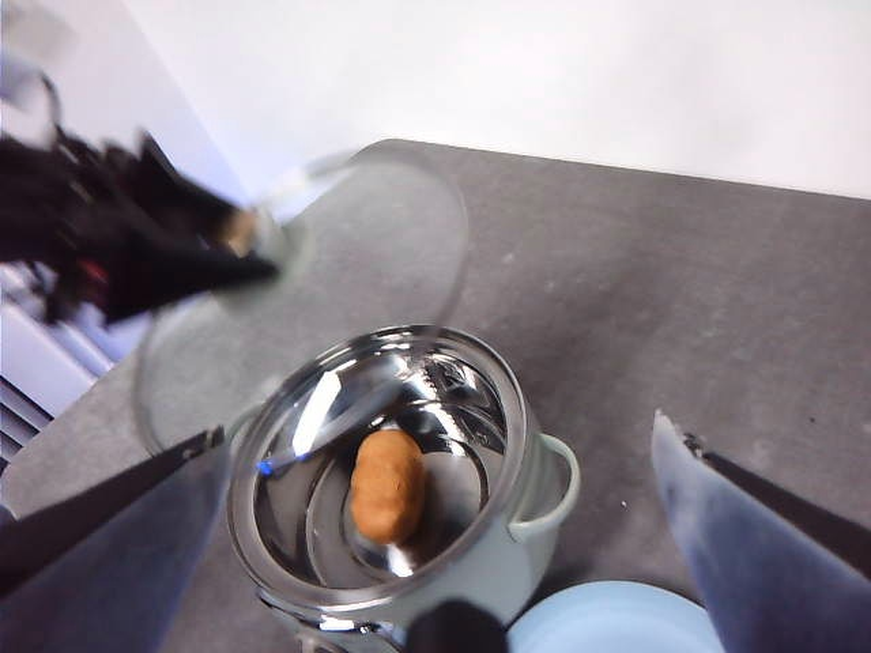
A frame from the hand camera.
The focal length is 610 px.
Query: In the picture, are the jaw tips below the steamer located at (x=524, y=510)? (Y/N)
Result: N
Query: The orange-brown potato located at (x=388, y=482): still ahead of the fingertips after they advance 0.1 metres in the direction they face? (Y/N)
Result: Y
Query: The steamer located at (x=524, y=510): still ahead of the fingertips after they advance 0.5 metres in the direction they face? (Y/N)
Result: N
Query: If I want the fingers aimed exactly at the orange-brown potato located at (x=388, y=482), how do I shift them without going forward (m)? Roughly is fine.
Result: left 0.04 metres and down 0.21 metres
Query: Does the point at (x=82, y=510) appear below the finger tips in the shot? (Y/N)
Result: Y
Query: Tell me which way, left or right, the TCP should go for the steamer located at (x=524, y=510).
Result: right
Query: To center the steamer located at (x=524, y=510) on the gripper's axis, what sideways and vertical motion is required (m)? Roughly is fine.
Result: right 0.05 metres and down 0.19 metres
